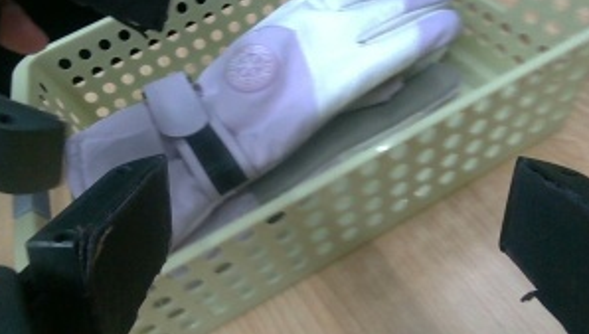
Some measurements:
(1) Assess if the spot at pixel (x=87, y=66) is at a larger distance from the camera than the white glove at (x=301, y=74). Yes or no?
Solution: Yes.
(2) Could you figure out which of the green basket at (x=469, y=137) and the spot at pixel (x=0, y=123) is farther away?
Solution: green basket at (x=469, y=137)
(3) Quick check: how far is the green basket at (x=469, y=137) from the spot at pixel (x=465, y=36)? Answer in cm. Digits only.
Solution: 12.1
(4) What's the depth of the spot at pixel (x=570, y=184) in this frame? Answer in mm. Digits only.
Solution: 77
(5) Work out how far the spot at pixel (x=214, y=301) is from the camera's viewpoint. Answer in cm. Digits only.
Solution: 20.1
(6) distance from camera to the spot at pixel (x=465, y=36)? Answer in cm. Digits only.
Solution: 29.3
